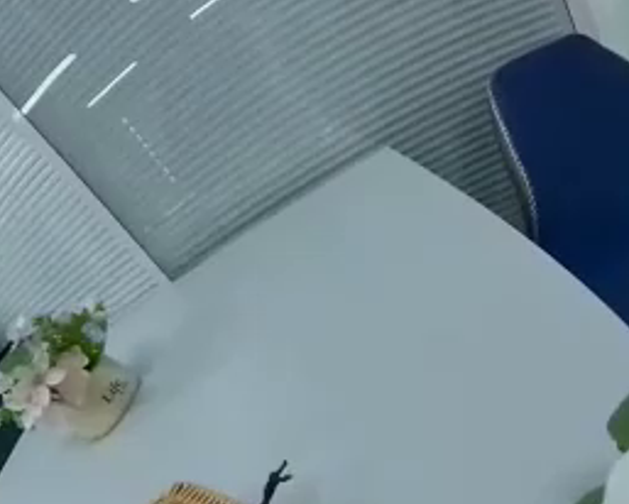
### Which sits further from the lens, the surface at 86,500 or the surface at 375,157? Format: JSON
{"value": "surface at 375,157"}

### Any idea how far the surface at 187,184 is from the surface at 59,373? [centimeters] Round it. Format: JSON
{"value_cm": 52}

### How far away does the surface at 463,370 sit from the point where this was shot? [centimeters] Round it. Format: JSON
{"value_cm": 25}

### Estimate the distance that separates the surface at 375,157 and the surface at 86,500. [centimeters] Round it. Format: JSON
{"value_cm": 76}

### Distance of the surface at 187,184 from camera < 50cm? Format: JSON
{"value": false}

### Which is closest to the camera between the surface at 228,30 and the surface at 67,485? Format: JSON
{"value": "surface at 67,485"}

